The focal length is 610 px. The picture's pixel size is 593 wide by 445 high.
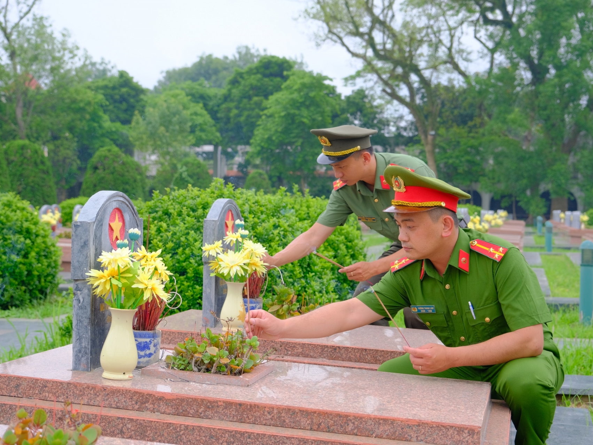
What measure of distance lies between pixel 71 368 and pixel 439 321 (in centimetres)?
191

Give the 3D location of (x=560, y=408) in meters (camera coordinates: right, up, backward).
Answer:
(1.79, -1.26, -4.14)

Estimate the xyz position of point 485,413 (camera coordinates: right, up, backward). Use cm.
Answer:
(82, -83, -266)

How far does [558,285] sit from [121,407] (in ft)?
33.0

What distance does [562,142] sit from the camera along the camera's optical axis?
33311 mm

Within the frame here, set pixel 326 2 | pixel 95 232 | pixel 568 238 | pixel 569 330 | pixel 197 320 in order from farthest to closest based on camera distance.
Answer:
pixel 326 2, pixel 568 238, pixel 569 330, pixel 197 320, pixel 95 232

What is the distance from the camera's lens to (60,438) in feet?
5.76

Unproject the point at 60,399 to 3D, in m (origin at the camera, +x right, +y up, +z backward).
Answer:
(-1.09, -0.82, -2.82)

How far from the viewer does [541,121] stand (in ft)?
116

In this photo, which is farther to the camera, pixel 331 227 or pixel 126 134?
pixel 126 134

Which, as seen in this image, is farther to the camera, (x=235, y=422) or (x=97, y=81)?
(x=97, y=81)

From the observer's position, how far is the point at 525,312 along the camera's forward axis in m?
2.87

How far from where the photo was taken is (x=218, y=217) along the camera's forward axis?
429cm

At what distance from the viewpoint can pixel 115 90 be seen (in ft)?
169

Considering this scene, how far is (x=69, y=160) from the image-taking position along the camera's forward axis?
137ft

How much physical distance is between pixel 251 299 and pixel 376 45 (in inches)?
1144

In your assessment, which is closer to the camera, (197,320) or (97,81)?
(197,320)

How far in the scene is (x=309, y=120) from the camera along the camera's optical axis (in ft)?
133

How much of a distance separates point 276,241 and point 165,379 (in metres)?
2.80

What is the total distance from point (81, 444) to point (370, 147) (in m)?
3.11

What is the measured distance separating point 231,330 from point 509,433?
1799mm

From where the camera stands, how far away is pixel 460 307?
3129 millimetres

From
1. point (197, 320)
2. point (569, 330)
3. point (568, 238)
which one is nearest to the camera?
point (197, 320)
